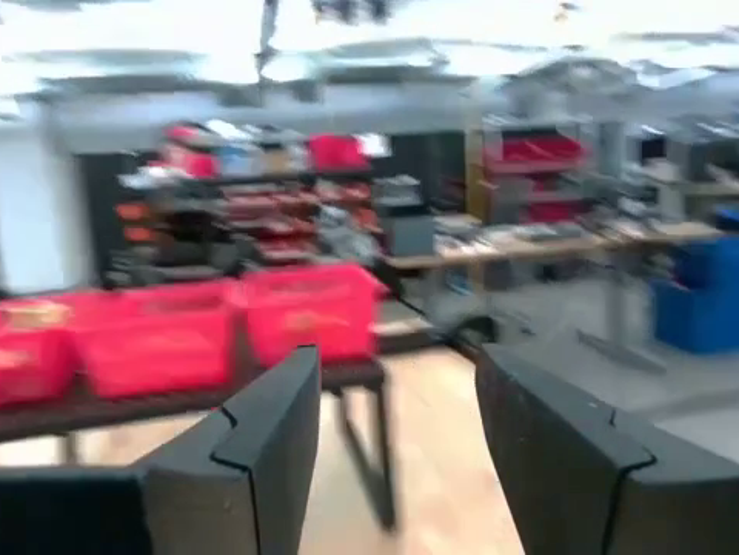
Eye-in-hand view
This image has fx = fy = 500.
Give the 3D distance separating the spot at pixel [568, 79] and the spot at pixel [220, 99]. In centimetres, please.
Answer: Roughly 324.7cm
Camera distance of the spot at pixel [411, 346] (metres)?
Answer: Roughly 0.828m
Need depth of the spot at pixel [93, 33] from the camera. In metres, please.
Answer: Roughly 3.775m
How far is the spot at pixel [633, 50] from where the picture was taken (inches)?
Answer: Roughly 185.6in
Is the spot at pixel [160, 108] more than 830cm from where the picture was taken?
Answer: No
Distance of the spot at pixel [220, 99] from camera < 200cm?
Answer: No
